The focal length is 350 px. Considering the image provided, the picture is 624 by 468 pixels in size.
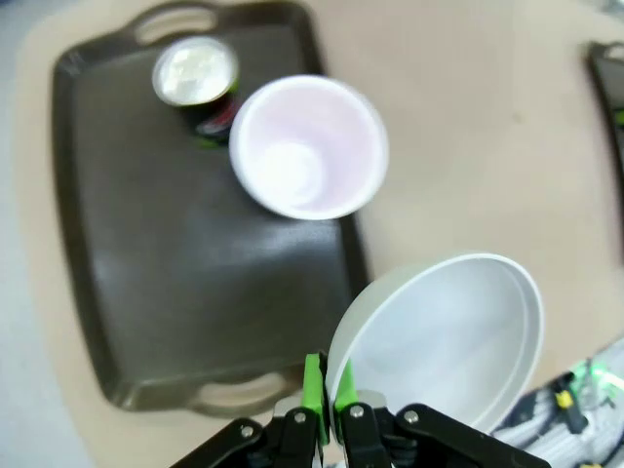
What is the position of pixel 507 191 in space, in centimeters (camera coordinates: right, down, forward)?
(24.4, -6.0, 37.4)

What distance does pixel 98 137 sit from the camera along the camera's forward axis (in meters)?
0.285

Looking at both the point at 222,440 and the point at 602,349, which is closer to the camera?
the point at 222,440

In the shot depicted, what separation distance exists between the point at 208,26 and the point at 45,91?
0.180 meters

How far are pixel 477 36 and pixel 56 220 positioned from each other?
52.3 cm

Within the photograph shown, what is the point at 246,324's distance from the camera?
1.063 ft

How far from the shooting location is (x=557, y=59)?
388mm

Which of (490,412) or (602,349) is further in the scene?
(602,349)

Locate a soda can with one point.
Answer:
[195,73]

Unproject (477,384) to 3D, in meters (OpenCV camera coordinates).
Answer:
(0.094, 0.078, 0.166)

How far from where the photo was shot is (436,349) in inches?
6.57

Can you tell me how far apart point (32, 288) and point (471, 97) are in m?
0.524

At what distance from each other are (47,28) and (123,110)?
152mm

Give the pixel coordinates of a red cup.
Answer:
(307, 145)

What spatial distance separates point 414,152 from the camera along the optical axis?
0.355 meters

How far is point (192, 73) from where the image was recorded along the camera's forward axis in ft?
0.602

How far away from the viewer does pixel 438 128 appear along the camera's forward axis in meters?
0.359

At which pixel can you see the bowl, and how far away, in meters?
(448,326), 0.164 meters

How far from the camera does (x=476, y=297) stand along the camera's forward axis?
0.519ft
